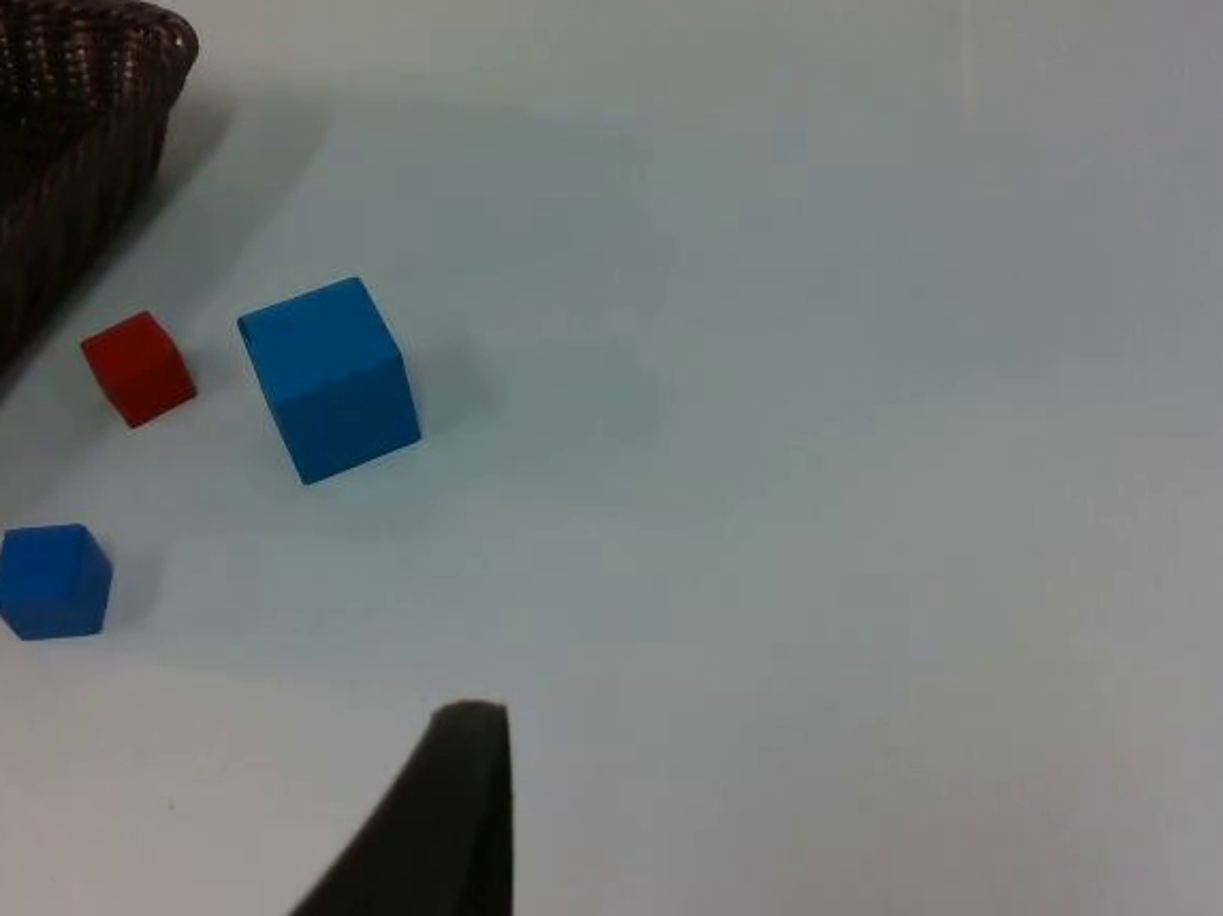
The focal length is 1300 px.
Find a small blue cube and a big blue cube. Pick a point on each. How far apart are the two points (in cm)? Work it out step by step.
Small blue cube: pixel (54, 579), depth ≈ 44.1 cm
Big blue cube: pixel (329, 378), depth ≈ 46.5 cm
Offset in the image plane ≈ 11.2 cm
Depth offset = 46.5 - 44.1 = 2.4 cm
Straight-line distance = √(offset in the image plane² + depth offset²) = √(11.2² + 2.4²) = 11.5 cm
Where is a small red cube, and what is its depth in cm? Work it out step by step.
Position in the image: (137, 366)
Edges: (117, 325), (162, 415)
Size in pixels = √((162 - 117)² + (415 - 325)²) = 101 px
Physical size ≈ 3.9 cm
Depth = focal length × physical size / size in pixels = 1300 × 3.9 / 101 = 50.2 cm
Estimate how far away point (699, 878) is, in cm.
38.9
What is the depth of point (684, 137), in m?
0.622
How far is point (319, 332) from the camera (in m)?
0.479
